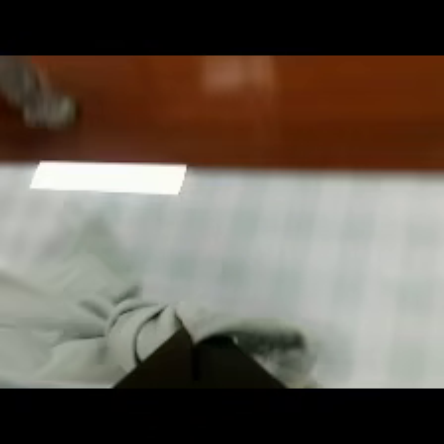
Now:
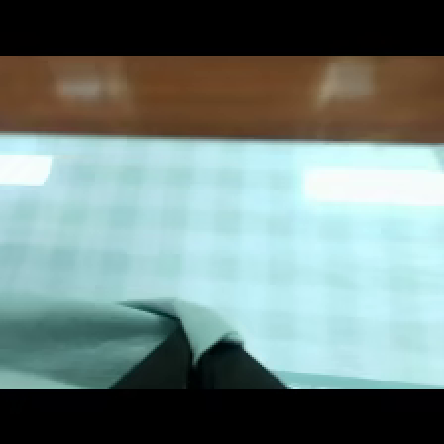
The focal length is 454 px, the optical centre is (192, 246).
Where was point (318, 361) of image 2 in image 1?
out of view
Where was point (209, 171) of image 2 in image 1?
[340, 207]
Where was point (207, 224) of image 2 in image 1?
[333, 274]
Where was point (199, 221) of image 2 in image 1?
[323, 269]
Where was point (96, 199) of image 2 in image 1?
[210, 234]
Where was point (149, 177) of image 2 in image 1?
[270, 212]
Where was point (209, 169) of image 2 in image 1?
[341, 204]
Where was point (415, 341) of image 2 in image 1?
out of view
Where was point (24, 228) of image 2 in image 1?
[137, 263]
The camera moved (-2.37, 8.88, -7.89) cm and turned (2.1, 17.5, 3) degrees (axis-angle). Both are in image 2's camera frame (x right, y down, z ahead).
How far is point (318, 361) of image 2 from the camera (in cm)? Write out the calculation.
Match in image 1: out of view, so can't triangulate
Depth by eye ≈ 60.1 cm
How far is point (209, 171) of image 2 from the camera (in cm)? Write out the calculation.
Match in image 1: (340, 207)
Lens distortion: small
With the camera's turn undone = (340, 207) rotated by (-2.1, -17.5, -3) degrees = (195, 222)
Disparity in y = 222 - 171 = 51 px
Pixels from centre = 222 - 246 = -24 px
Depth = (focal length · move down - pixels from centre · move ahead) / disparity = (454 · 8.88 - (-24) · (-7.89)) / 51 = (4031.52 - 189.36) / 51 = 3842.16 / 51 = 75.3 cm
